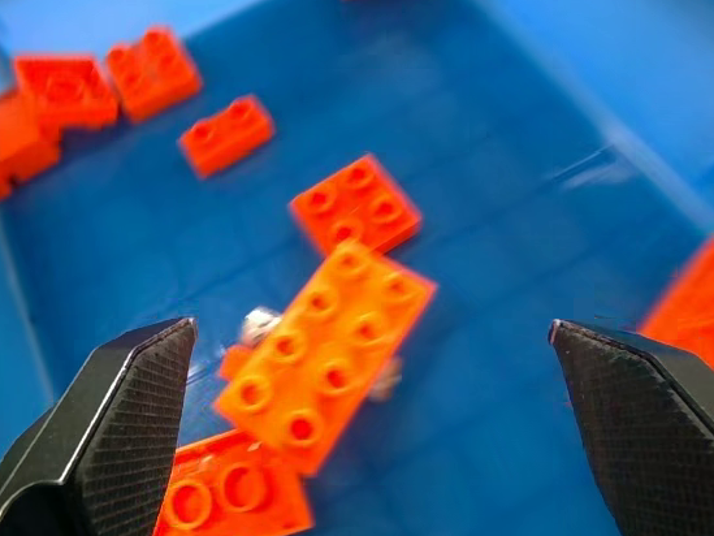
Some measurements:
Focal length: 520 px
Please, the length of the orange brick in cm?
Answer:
That's around 6 centimetres.
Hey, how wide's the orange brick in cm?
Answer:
Best guess: 3 centimetres.
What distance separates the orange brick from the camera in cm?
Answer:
Maybe 15 centimetres.
